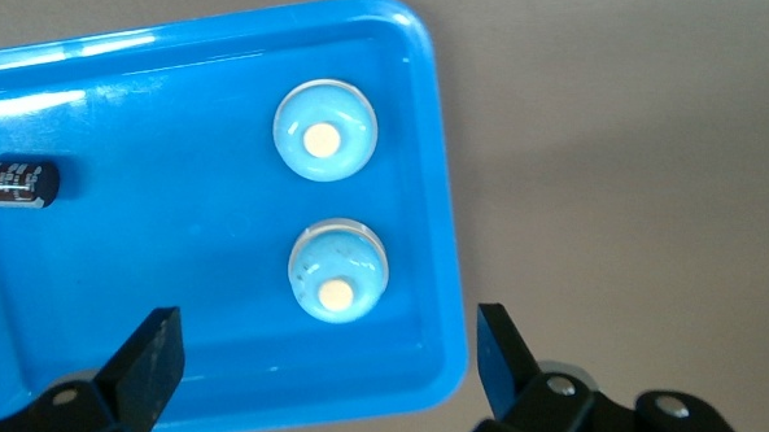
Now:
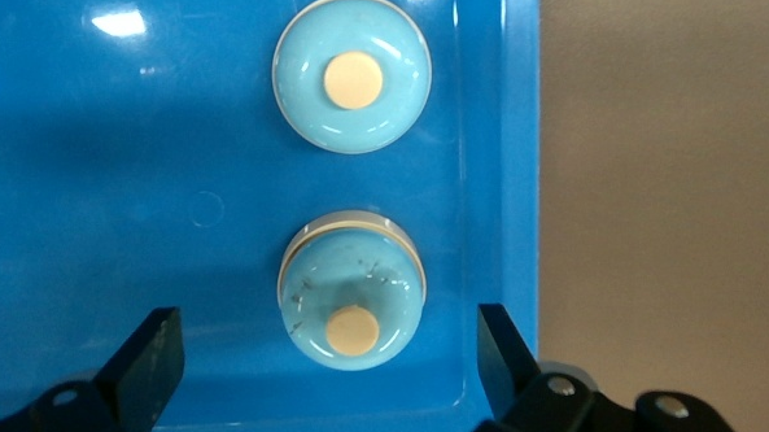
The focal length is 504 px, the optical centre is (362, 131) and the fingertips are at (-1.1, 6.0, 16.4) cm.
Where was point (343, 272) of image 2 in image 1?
[328, 258]
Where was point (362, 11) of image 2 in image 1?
[325, 94]
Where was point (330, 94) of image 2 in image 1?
[308, 149]
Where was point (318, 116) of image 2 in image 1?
[303, 162]
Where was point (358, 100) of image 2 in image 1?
[326, 151]
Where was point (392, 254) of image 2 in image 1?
[359, 245]
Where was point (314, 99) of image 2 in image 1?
[300, 152]
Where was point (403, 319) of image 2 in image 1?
[371, 286]
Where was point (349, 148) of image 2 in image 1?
[327, 178]
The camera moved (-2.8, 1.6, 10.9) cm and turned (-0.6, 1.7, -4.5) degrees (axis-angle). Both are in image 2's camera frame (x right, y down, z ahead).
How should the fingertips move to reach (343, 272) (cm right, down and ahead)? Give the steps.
Same point in image 1: (328, 258)
Lens distortion: small
With the camera's turn undone = (328, 258) rotated by (0.6, -1.7, 4.5) degrees = (303, 249)
Parallax in x = 303 - 343 = -40 px
Pixels from centre = 303 - 362 = -59 px
Depth = (focal length × move right - pixels from centre × move ahead) / parallax = (504 × (-2.8) - (-59) × 10.9) / (-40) = (-1411.2 - (-643.1)) / (-40) = -768.1 / (-40) = 19.2 cm
Right of the camera = (x - centre x) × depth / focal length = (343 - 362) × 19.2 / 504 = -0.7 cm
Down from the camera = (y - centre y) × depth / focal length = (272 - 131) × 19.2 / 504 = 5.4 cm
Offset = (right, down, depth) - fingertips = (-0.7, 5.4, 19.2) - (-1.1, 6.0, 16.4) = (0.4, -0.6, 2.8) cm
Between the fingers? no
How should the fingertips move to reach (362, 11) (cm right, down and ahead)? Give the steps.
Same point in image 1: (325, 94)
Lens distortion: small
With the camera's turn undone = (325, 94) rotated by (0.6, -1.7, 4.5) degrees = (313, 85)
Parallax in y = 85 - 11 = 74 px
Pixels from centre = 85 - 131 = -46 px
Depth = (focal length × move down - pixels from centre × move ahead) / parallax = (504 × 1.6 - (-46) × 10.9) / 74 = (806.4 - (-501.4)) / 74 = 1307.8 / 74 = 17.7 cm
Right of the camera = (x - centre x) × depth / focal length = (362 - 362) × 17.7 / 504 = 0.0 cm
Down from the camera = (y - centre y) × depth / focal length = (11 - 131) × 17.7 / 504 = -4.2 cm
Offset = (right, down, depth) - fingertips = (0.0, -4.2, 17.7) - (-1.1, 6.0, 16.4) = (1.1, -10.2, 1.3) cm
Between the fingers? no
